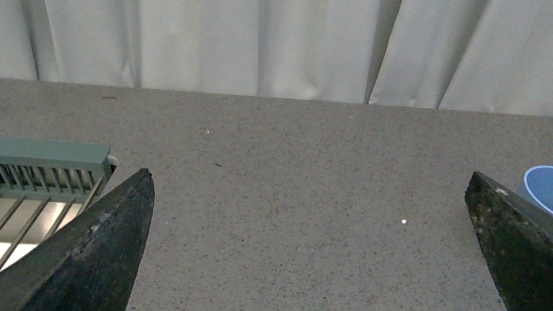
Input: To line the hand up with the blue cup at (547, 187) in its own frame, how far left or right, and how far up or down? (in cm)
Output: right: 28.2; down: 19.4
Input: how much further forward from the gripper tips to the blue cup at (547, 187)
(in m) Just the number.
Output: 0.223
